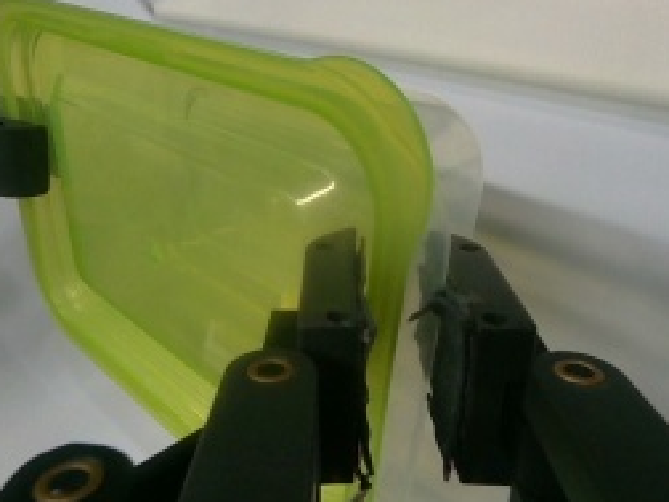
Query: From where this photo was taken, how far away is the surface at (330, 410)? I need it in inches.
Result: About 3.0 inches.
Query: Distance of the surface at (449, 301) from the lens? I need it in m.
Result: About 0.084 metres.
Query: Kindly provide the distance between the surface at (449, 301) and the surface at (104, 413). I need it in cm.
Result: About 19.9 centimetres.
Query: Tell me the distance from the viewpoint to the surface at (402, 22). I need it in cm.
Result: About 26.0 centimetres.
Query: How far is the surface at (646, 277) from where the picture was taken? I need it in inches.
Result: About 7.0 inches.
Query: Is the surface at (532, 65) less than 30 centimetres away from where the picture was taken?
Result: Yes.
